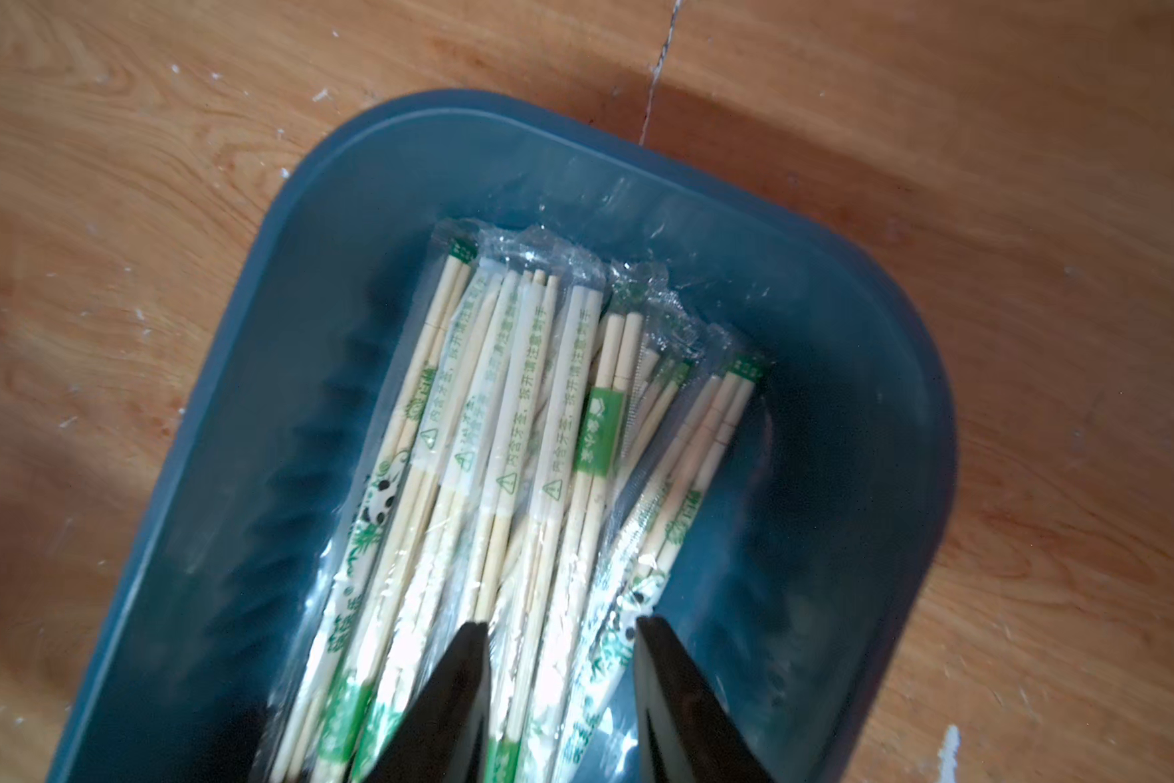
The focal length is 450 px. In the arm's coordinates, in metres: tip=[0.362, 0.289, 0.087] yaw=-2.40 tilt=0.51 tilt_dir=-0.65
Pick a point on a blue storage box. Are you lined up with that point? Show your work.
Blue storage box: pixel (816, 533)
Where the gripper would land: (582, 551)
Error right in the image ~ 0.066 m
Error up in the image ~ 0.016 m
Image right, in the arm's axes = (cos(yaw), sin(yaw)) = (cos(-2.40), sin(-2.40)) = (-0.737, -0.675)
Image up, in the arm's axes = (-sin(yaw), cos(yaw)) = (0.675, -0.737)
Move = error right * image right + error up * image up = 0.066 * (-0.737, -0.675) + 0.016 * (0.675, -0.737) = (-0.038, -0.056) m
Goal = tip + move = (0.362, 0.289) + (-0.038, -0.056) = (0.324, 0.233) m
Distance to move = sqrt((-0.038)**2 + (-0.056)**2) = 0.068 m
Lined up (within 0.02 m)? 0.068 >= 0.02, so no
